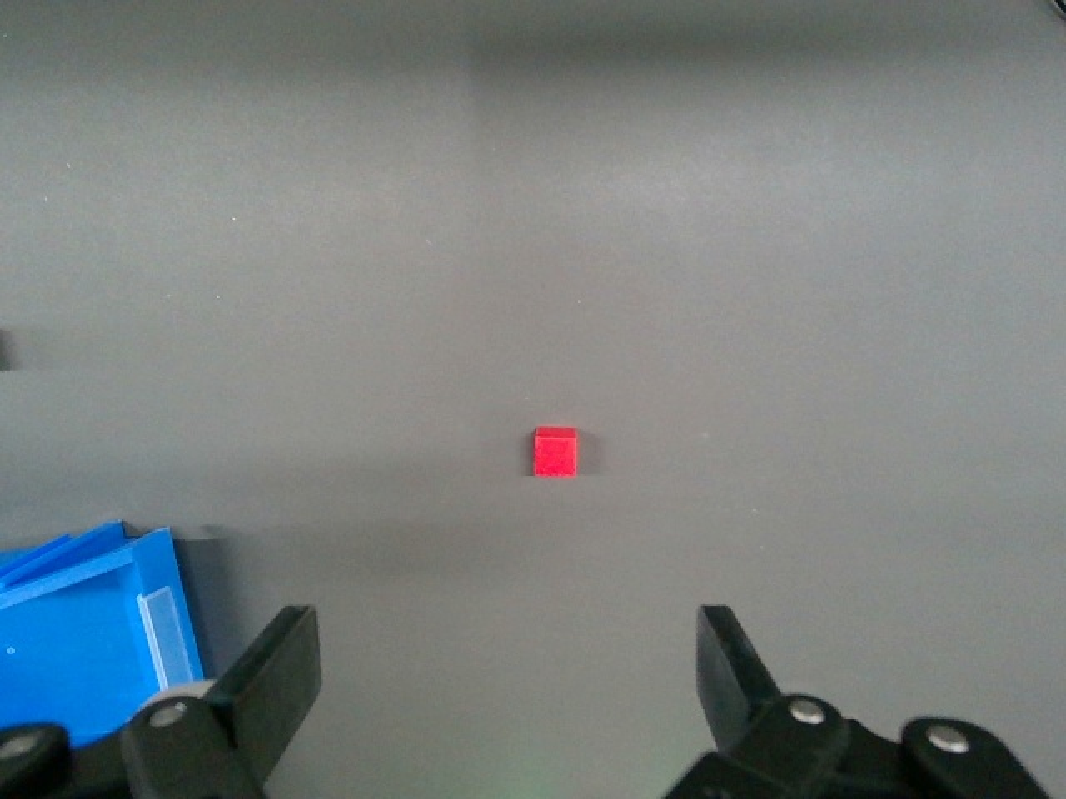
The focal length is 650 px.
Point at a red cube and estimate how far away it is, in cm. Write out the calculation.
Position in the image: (557, 451)
Edge pixels: (532, 451), (577, 451)
Apparent size = 577 - 532 = 45 px
Actual size ≈ 3.9 cm
Depth = focal length * actual size / apparent size = 650 * 3.9 / 45 = 56.3 cm
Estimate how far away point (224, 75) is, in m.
0.54
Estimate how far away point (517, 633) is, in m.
0.63
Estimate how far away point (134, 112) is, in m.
0.54
